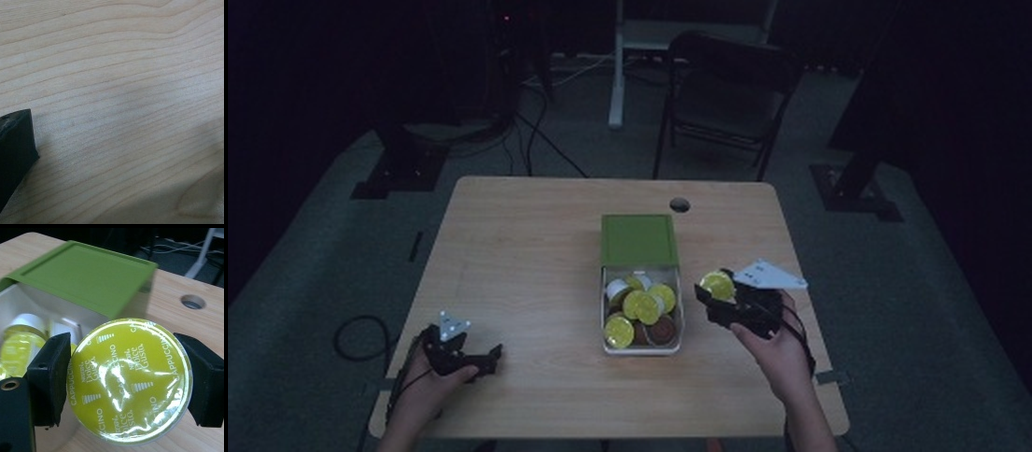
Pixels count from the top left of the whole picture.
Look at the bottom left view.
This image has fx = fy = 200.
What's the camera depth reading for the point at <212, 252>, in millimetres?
about 1921mm
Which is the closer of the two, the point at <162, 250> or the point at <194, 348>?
the point at <194, 348>
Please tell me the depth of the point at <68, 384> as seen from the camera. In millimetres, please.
about 88mm
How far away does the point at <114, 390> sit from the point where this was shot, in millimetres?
about 82mm
